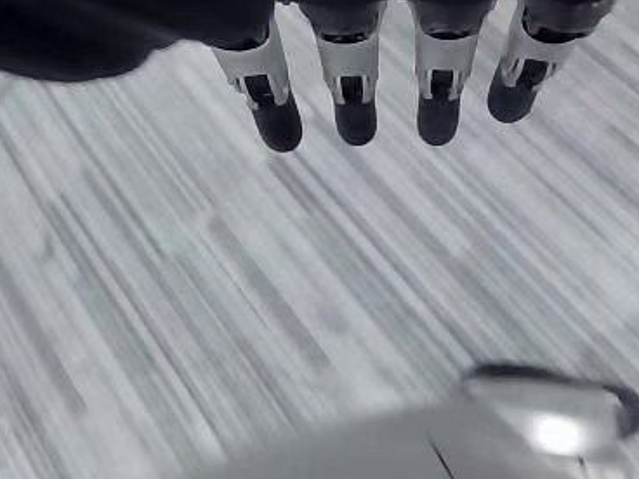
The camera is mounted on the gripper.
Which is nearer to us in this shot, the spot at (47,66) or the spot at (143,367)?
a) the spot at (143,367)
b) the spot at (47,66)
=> b
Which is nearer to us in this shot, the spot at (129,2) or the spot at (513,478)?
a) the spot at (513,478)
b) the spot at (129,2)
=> b
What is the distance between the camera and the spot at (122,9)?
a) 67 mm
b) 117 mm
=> a
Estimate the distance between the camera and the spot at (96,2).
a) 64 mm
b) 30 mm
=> a
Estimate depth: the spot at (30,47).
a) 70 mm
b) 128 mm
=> a
